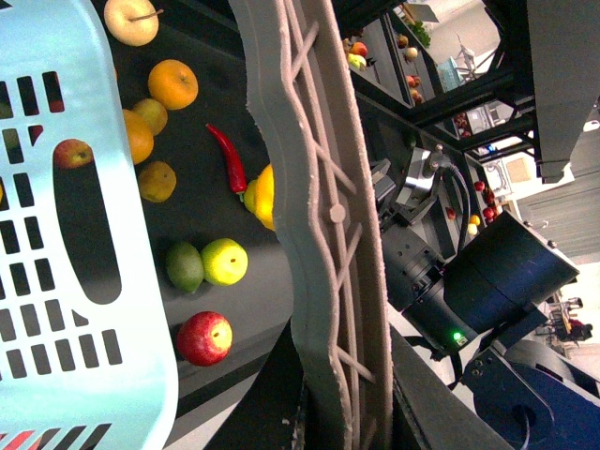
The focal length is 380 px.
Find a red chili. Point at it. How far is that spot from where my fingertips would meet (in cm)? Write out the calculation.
Where the fingertips would meet: pixel (332, 307), depth ≈ 10.2 cm
Red chili: pixel (238, 185), depth ≈ 71.0 cm
Forward = object depth − fingertip depth = 71.0 − 10.2 = 60.8 cm
Right of the fingertips ≈ -12.4 cm
Down from the fingertips ≈ -10.4 cm
Straight-line distance = √(forward² + right² + down²) = √(60.8² + (-12.4)² + (-10.4)²) = 62.9 cm
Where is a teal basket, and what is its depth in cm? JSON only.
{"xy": [88, 369], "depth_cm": 24.6}
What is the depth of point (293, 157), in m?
0.066
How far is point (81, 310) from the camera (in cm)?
24.8
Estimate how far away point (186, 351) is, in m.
0.522
